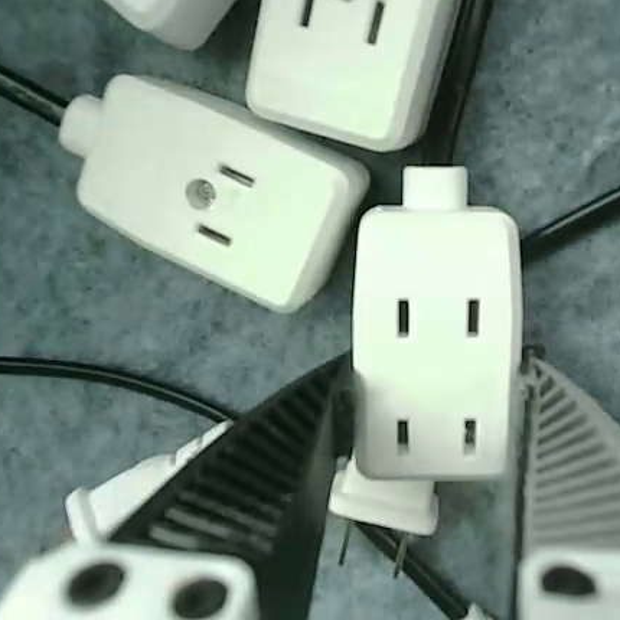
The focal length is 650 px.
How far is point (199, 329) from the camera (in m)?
0.131
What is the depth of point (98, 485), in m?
0.147
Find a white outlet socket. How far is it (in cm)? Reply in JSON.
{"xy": [434, 289], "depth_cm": 10.8}
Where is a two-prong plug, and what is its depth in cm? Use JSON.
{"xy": [382, 502], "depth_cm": 12.4}
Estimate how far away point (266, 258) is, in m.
0.107
